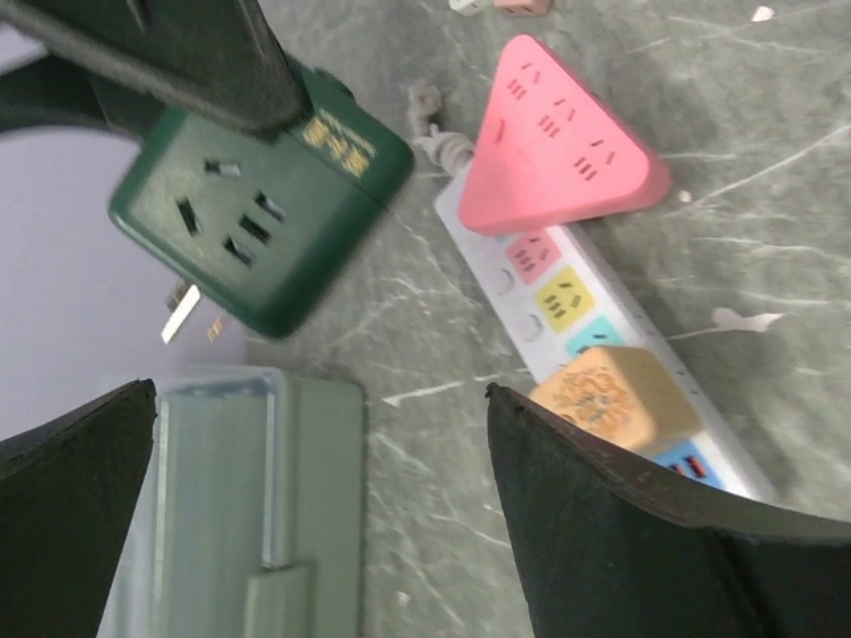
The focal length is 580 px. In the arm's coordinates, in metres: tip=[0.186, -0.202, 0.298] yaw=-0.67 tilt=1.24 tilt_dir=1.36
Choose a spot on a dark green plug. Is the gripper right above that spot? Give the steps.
Dark green plug: pixel (251, 212)
Going straight down, the gripper lands at: (737, 397)
Error right in the picture ≈ 0.010 m (as if seen from straight overhead; perspective puts the point's pixel left of the landing spot)
Error up in the picture ≈ 0.041 m
Picture right, in the arm's axes = (cos(yaw), sin(yaw)) = (cos(-0.67), sin(-0.67)) = (0.784, -0.621)
Picture up, in the arm's axes = (-sin(yaw), cos(yaw)) = (0.621, 0.784)
Move = error right × picture right + error up × picture up = 0.010 × (0.784, -0.621) + 0.041 × (0.621, 0.784) = (0.033, 0.026) m
Target = tip + move = (0.186, -0.202) + (0.033, 0.026) = (0.219, -0.176) m
Length of the move = √(0.033² + 0.026²) = 0.042 m
Lined up (within 0.02 m)? 0.042 ≥ 0.02, so no
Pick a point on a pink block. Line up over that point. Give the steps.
Pink block: pixel (565, 169)
Going straight down, the gripper lands at: (737, 397)
Error right in the picture ≈ -0.064 m
Error up in the picture ≈ 0.141 m
Picture right, in the arm's axes = (cos(yaw), sin(yaw)) = (cos(-0.67), sin(-0.67)) = (0.784, -0.621)
Picture up, in the arm's axes = (-sin(yaw), cos(yaw)) = (0.621, 0.784)
Move = error right × picture right + error up × picture up = -0.064 × (0.784, -0.621) + 0.141 × (0.621, 0.784) = (0.037, 0.150) m
Target = tip + move = (0.186, -0.202) + (0.037, 0.150) = (0.223, -0.052) m
Length of the move = √(0.037² + 0.150²) = 0.154 m
Already lined up (within 0.02 m)? 0.154 ≥ 0.02, so no
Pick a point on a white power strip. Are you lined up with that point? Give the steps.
White power strip: pixel (521, 265)
Going straight down, the gripper lands at: (737, 397)
Error right in the picture ≈ -0.119 m
Error up in the picture ≈ 0.093 m
Picture right, in the arm's axes = (cos(yaw), sin(yaw)) = (cos(-0.67), sin(-0.67)) = (0.784, -0.621)
Picture up, in the arm's axes = (-sin(yaw), cos(yaw)) = (0.621, 0.784)
Move = error right × picture right + error up × picture up = -0.119 × (0.784, -0.621) + 0.093 × (0.621, 0.784) = (-0.036, 0.147) m
Target = tip + move = (0.186, -0.202) + (-0.036, 0.147) = (0.150, -0.055) m
Length of the move = √((-0.036)² + 0.147²) = 0.151 m
Lined up (within 0.02 m)? 0.151 ≥ 0.02, so no
